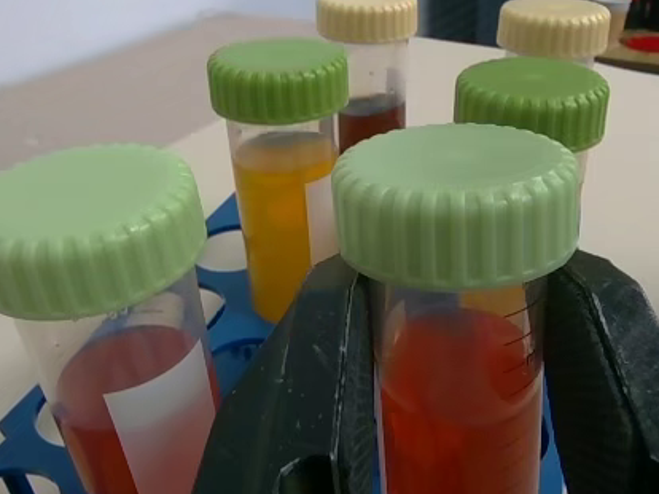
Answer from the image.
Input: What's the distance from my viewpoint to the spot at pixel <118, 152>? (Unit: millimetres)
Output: Roughly 119 mm.
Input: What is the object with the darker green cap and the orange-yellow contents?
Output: It is a clear capped tube holding orange-yellow liquid.
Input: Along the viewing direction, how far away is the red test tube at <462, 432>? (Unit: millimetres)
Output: Roughly 88 mm.
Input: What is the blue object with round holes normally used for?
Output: Holding tubes upright
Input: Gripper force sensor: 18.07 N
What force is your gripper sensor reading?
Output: 18.07 N
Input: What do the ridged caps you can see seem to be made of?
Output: Plastic
